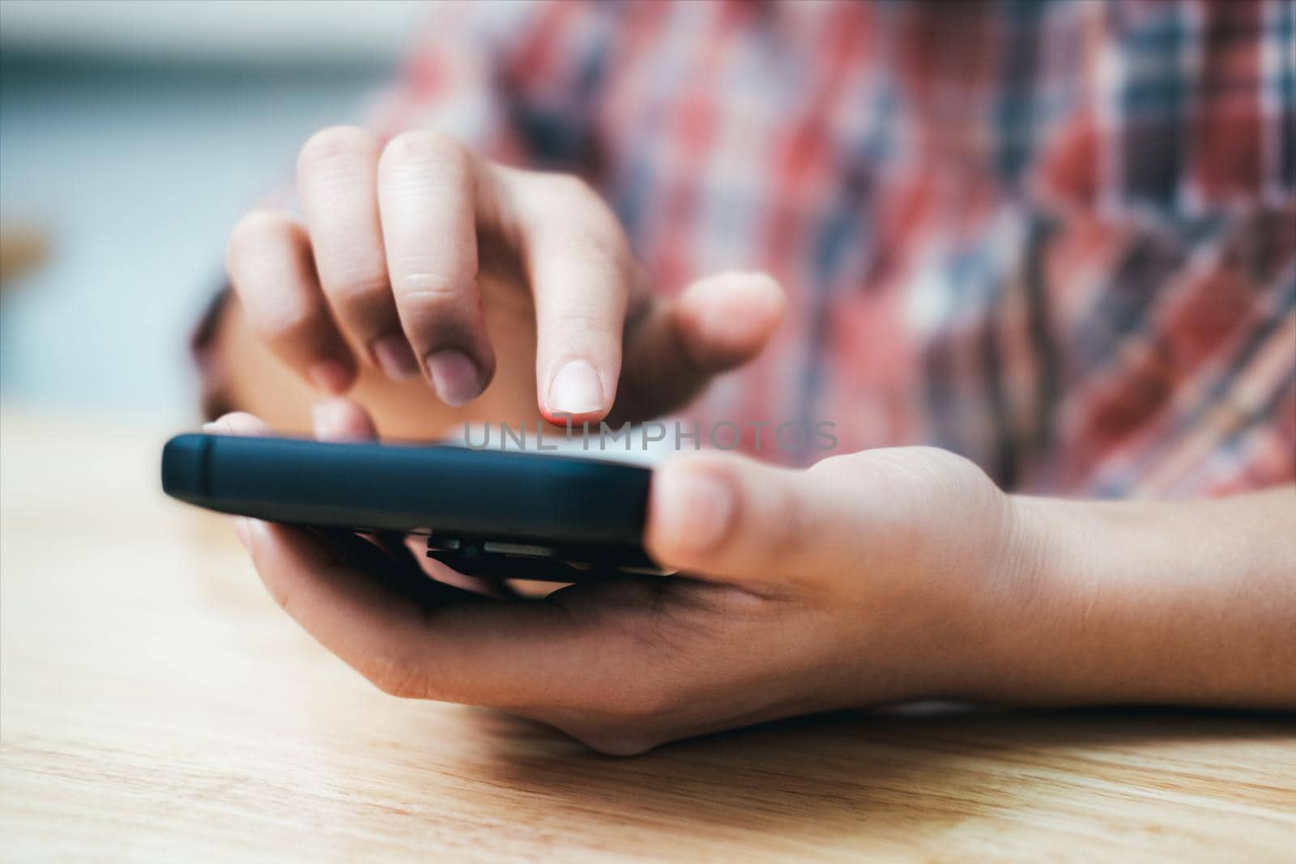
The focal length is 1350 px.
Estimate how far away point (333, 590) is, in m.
0.265
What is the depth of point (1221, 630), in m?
0.304
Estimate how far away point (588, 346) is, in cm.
30.1
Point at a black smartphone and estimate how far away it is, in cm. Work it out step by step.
Pixel: (431, 500)
Opposite edges: (162, 466), (641, 527)
Apparent size = sqrt((641 - 162)^2 + (527 - 466)^2) = 483 px
Physical size: about 7.7 cm
Depth = focal length * physical size / apparent size = 1350 * 7.7 / 483 = 21.5 cm
